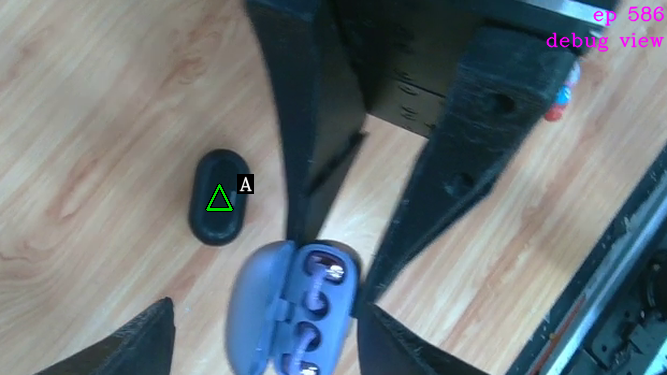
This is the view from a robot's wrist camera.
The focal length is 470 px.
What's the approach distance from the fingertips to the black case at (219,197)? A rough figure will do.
Around 6 inches forward.
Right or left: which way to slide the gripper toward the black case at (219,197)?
Looks like left.
